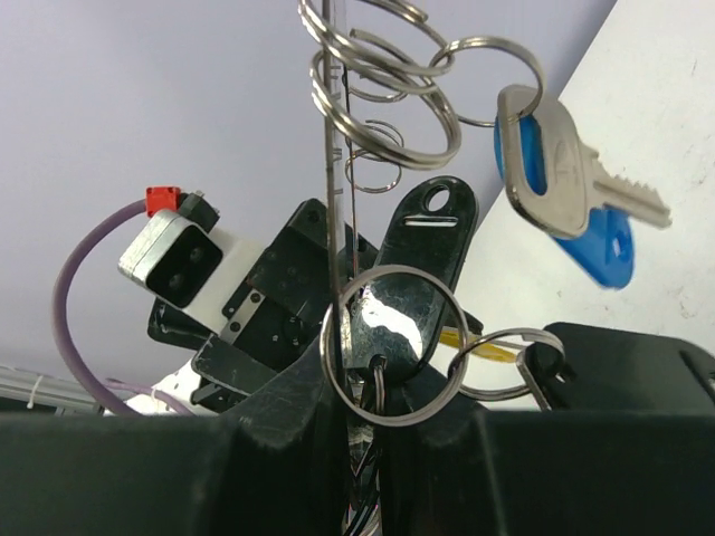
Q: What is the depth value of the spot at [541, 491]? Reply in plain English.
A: The depth of the spot at [541, 491] is 3.0 cm.
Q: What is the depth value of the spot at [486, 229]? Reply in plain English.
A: The depth of the spot at [486, 229] is 73.2 cm.
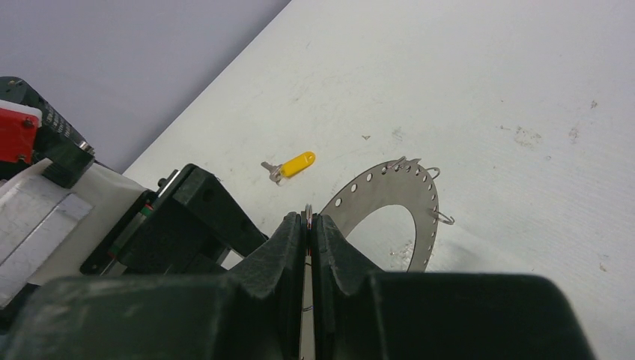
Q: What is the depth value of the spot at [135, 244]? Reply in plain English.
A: The depth of the spot at [135, 244] is 16.1 cm.
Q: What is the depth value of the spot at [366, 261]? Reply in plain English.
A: The depth of the spot at [366, 261] is 9.0 cm.
